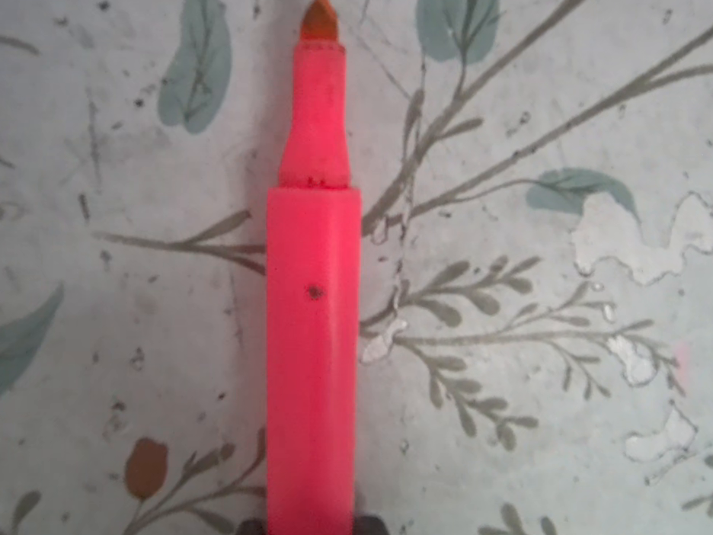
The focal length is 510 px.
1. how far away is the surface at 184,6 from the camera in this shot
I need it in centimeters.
8 cm
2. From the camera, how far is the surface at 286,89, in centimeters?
8 cm
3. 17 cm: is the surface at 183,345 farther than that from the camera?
no
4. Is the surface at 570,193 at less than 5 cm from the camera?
no
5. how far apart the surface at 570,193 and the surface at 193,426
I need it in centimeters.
8 cm
